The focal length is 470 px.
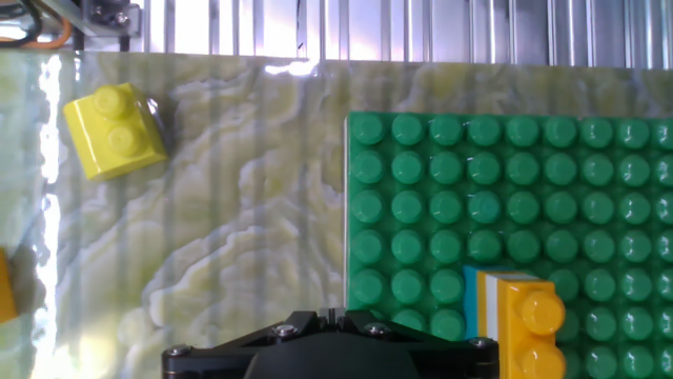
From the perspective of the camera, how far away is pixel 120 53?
16.89 inches

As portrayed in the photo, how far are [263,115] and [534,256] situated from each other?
262mm

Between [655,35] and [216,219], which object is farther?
[655,35]

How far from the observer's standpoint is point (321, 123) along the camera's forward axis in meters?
0.440

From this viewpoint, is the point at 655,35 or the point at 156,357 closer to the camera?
the point at 156,357

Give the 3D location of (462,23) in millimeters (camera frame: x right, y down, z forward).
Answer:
(118, -155, 458)

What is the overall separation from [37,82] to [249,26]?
19.3cm

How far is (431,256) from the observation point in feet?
1.261

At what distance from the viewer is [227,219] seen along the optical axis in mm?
429

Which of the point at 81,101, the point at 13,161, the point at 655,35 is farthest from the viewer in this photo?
the point at 655,35

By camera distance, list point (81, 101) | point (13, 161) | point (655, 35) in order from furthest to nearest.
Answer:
1. point (655, 35)
2. point (13, 161)
3. point (81, 101)

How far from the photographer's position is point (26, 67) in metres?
0.421

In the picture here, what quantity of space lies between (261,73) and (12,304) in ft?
0.964

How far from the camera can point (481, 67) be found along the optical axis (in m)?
0.454

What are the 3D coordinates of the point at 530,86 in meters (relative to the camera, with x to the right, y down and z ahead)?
(0.182, -0.094, 0.456)

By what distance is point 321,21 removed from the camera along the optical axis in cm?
44.7

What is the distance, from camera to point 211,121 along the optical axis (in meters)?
0.432

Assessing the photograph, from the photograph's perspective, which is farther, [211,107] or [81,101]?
[211,107]

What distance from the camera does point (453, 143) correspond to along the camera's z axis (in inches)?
15.17

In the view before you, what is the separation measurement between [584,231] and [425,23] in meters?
0.234

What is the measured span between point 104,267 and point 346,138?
0.798 feet

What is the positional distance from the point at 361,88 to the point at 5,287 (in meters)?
0.353

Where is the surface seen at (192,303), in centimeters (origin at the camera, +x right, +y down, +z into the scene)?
(-13.0, 10.5, 42.4)
